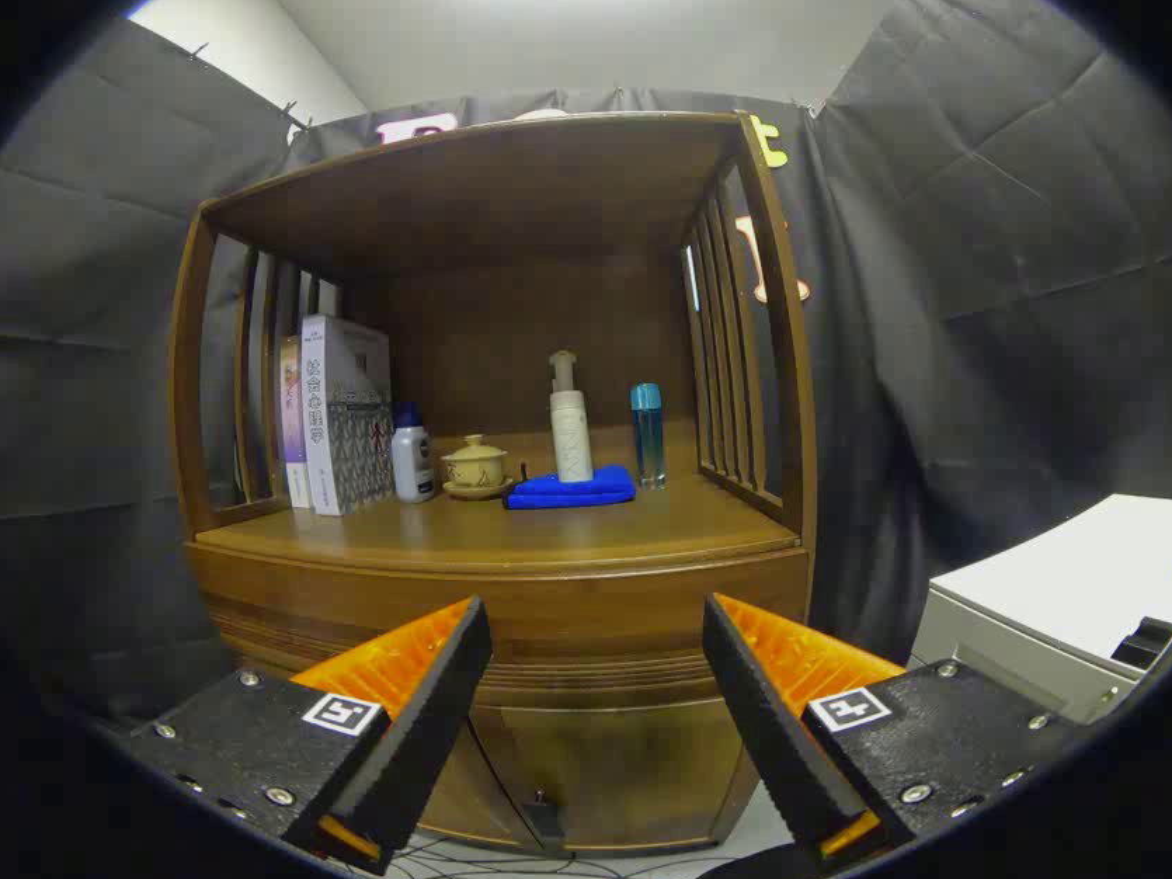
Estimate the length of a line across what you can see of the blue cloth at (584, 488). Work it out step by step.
Physical span ≈ 13.9 cm
Edges: (506, 501), (634, 480)
Span in the image = √((634 - 506)² + (501 - 480)²) = 130 px
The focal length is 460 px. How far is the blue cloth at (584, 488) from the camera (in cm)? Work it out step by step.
Distance from the camera = focal length · physical span / span in the image = 460 · 13.9 / 130 = 49.2 cm
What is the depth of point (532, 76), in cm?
186.2
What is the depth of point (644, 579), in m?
0.29
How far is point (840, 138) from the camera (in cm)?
106.8
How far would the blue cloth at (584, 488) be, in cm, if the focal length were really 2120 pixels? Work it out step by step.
Distance from the camera = focal length · physical span / span in the image = 2120 · 13.9 / 130 = 226.7 cm
